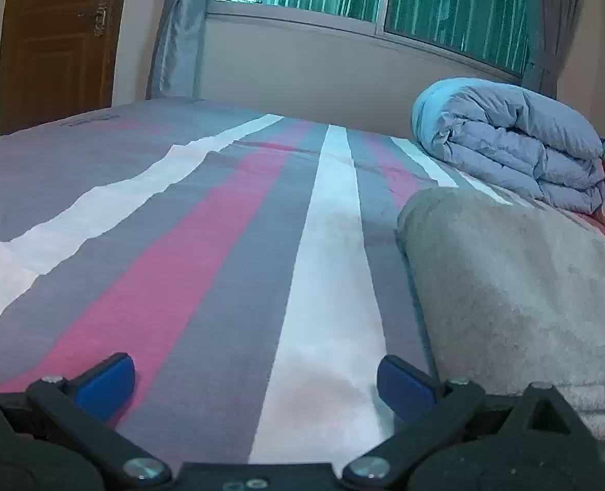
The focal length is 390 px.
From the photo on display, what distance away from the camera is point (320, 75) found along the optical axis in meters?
1.56

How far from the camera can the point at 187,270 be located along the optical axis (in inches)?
8.75

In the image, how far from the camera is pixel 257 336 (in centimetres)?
17.7

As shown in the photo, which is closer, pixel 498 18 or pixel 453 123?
pixel 453 123

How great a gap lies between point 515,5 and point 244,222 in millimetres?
2032

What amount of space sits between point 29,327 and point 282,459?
5.19 inches

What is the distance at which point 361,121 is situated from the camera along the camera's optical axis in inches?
64.06

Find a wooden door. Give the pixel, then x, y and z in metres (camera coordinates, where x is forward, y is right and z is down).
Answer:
(61, 21), at (1.411, -1.190, -1.188)

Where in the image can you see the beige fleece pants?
[530,299]

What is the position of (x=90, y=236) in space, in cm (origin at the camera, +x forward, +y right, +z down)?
(23.8, -14.8, -0.8)

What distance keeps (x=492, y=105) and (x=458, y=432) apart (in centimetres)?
91.7

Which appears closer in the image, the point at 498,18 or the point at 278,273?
the point at 278,273

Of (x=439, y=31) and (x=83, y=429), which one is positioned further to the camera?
(x=439, y=31)

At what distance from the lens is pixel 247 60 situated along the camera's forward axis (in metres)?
1.54

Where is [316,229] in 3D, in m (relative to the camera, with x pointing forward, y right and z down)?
(0.321, 0.012, -0.013)

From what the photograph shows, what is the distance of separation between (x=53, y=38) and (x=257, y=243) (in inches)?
79.59

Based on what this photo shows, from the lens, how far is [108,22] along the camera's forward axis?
1.43 m

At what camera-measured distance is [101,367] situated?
108 mm

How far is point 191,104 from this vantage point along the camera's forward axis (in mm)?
1068

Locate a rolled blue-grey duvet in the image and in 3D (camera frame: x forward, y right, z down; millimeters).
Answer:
(510,139), at (815, 518, -263)
